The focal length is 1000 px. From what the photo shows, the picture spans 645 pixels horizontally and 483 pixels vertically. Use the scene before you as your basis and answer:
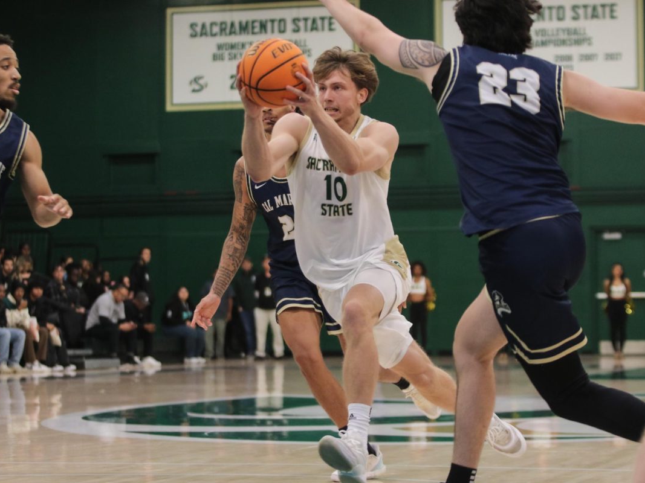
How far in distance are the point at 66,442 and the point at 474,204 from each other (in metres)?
4.22

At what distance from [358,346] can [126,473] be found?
1.54 meters

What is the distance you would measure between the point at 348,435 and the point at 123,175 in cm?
1925

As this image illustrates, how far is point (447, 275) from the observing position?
21.6 m

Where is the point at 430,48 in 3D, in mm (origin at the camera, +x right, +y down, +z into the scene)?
(408, -732, 3780)

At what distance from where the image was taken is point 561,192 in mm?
3642

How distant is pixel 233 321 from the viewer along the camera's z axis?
2141cm

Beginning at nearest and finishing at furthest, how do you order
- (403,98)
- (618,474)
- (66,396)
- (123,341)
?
(618,474) < (66,396) < (123,341) < (403,98)

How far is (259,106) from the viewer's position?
14.5 feet

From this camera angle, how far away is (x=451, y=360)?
19359 mm

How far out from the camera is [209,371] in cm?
1649

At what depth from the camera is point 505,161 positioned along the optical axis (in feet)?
11.8

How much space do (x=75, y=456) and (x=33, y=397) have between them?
16.3ft

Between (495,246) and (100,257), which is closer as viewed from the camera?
(495,246)

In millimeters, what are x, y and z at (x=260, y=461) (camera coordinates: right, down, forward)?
(-359, 1282, 5795)

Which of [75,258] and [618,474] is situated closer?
[618,474]

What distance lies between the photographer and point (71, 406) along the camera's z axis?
9.85 metres

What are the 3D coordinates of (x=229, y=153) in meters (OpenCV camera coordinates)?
(-2.11, -2.01, 22.60)

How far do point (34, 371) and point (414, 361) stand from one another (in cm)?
1133

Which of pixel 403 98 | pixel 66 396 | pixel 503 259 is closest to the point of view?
pixel 503 259

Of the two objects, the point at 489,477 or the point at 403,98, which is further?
the point at 403,98

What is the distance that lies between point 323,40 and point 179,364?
25.3 feet

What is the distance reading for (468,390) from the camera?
3841 millimetres
